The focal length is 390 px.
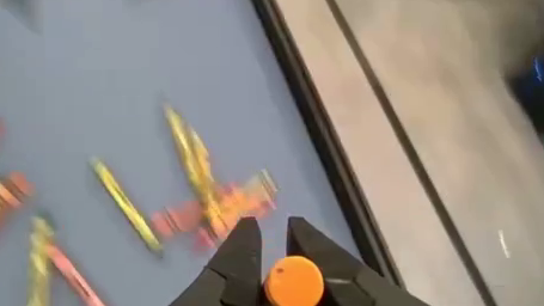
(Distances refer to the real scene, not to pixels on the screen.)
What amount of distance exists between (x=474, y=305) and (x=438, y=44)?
1450 mm

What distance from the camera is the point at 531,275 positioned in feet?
5.862

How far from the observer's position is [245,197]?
1.145 ft

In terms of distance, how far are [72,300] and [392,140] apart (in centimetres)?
168.4

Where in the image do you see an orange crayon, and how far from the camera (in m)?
(295,285), 0.068 m

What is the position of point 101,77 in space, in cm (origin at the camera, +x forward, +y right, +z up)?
(34.2, -15.4, 6.8)

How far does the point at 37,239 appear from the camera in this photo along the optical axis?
0.845 feet

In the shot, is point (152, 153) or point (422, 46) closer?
point (152, 153)

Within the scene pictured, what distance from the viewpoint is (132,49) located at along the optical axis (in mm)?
371

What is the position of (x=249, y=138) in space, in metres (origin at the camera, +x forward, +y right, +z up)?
(0.386, -0.023, 0.014)

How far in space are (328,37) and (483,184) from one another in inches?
40.02

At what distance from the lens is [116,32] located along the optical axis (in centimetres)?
37.2

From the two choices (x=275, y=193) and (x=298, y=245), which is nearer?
(x=298, y=245)

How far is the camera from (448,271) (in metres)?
1.579

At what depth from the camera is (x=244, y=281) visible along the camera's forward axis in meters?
0.068

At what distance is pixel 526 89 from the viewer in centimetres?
247.4

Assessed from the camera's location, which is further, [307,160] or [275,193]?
[307,160]

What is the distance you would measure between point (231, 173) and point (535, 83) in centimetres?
263.3
